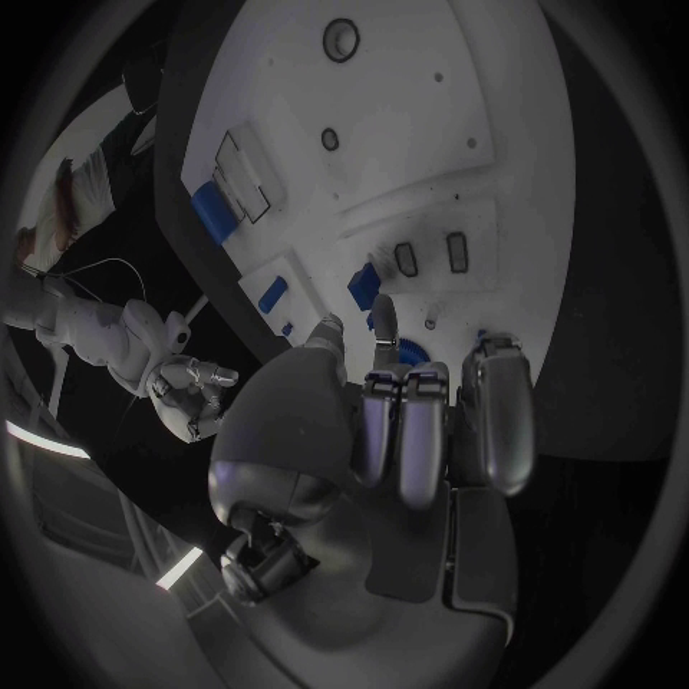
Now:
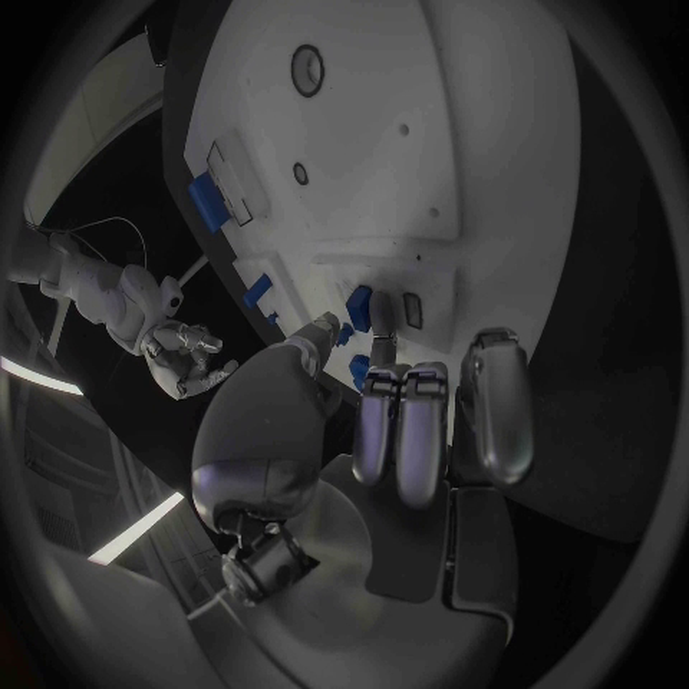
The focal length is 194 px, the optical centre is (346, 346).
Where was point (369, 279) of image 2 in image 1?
[408, 232]
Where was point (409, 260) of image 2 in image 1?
[448, 202]
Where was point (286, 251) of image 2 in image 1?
[304, 243]
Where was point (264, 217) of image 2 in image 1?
[278, 211]
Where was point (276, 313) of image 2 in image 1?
[290, 323]
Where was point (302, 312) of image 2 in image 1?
[321, 309]
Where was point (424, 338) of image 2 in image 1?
[469, 282]
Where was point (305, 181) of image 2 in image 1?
[335, 146]
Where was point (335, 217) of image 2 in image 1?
[369, 175]
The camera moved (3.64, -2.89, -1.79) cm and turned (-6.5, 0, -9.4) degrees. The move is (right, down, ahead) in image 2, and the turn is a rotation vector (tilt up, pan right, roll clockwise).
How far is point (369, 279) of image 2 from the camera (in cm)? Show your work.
Same point in image 1: (408, 232)
Lens distortion: too large to triangulate
Depth ≈ 12.7 cm
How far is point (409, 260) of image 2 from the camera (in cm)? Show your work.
Same point in image 1: (448, 202)
Lens distortion: too large to triangulate
Depth ≈ 10.5 cm
